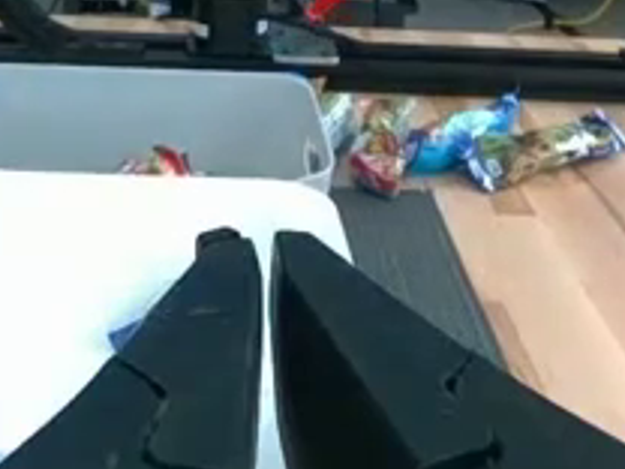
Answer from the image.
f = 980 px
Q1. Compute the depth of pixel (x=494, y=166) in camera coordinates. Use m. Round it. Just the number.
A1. 0.61

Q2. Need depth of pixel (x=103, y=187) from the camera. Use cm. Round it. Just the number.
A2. 38

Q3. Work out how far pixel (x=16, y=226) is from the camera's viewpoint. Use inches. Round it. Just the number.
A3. 15

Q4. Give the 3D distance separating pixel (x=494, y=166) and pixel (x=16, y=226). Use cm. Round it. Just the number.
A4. 32

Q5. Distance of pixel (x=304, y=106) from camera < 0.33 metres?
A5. no

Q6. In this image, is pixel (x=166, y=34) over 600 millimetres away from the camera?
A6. yes

